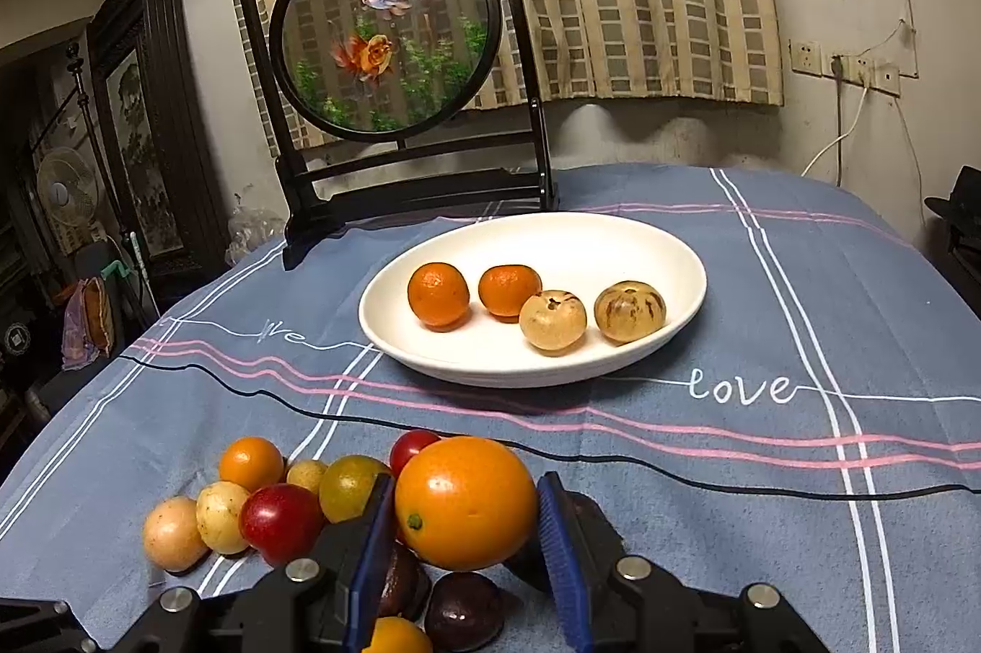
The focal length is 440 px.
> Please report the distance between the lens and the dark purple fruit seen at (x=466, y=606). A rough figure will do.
14 centimetres.
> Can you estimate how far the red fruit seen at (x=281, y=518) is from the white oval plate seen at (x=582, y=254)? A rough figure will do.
About 32 centimetres.
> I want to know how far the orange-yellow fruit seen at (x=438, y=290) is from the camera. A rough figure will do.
The camera is 30 centimetres from the orange-yellow fruit seen at (x=438, y=290).
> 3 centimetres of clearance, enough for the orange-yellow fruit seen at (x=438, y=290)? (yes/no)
No.
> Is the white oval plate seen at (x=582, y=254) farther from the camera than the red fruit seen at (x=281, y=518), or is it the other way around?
The white oval plate is further.
